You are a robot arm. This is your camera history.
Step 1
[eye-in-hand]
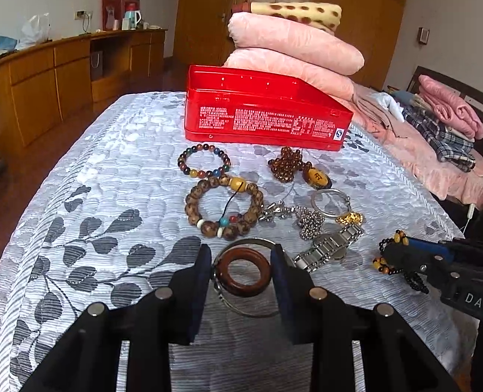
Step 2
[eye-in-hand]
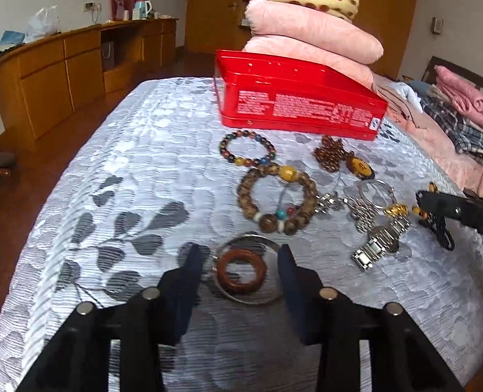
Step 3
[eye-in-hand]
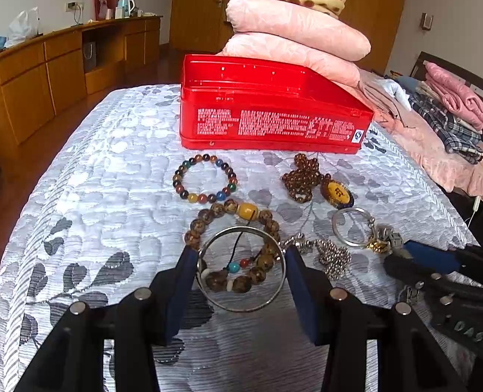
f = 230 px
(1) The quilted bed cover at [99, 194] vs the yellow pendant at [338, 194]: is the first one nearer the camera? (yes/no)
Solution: Yes
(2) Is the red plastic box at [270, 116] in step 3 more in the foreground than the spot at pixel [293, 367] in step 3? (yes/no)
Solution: No
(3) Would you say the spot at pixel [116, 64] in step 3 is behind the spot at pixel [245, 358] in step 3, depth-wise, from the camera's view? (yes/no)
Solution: Yes
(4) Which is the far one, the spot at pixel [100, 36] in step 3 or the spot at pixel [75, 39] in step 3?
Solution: It's the spot at pixel [100, 36] in step 3.
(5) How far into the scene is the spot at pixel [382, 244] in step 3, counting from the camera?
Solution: Roughly 177 mm.
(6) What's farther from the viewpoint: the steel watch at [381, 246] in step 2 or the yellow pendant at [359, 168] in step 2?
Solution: The more distant is the yellow pendant.
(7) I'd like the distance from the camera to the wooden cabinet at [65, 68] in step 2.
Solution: Maybe 987 mm.
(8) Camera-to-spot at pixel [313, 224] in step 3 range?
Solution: The depth is 192 mm.
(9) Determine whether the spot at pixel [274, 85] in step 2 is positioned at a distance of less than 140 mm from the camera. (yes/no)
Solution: No
